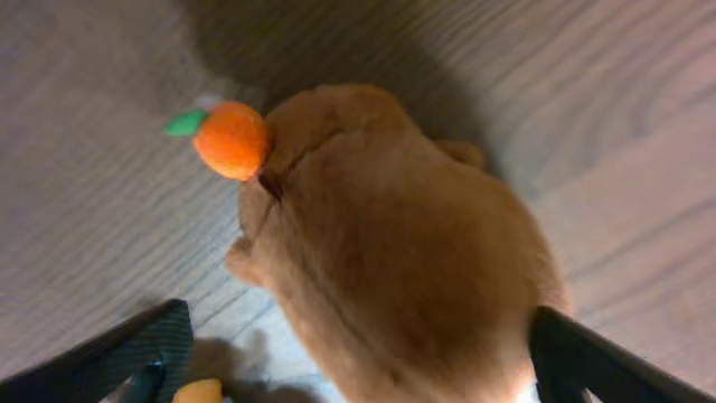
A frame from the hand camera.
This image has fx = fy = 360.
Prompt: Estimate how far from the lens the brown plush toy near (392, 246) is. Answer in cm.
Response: around 8.6 cm

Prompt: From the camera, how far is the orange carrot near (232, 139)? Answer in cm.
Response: around 9.2 cm

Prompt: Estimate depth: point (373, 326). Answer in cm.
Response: around 8.2 cm

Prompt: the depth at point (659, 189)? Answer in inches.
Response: around 6.4 in

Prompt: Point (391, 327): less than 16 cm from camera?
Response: yep

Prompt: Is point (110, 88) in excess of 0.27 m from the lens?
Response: nope

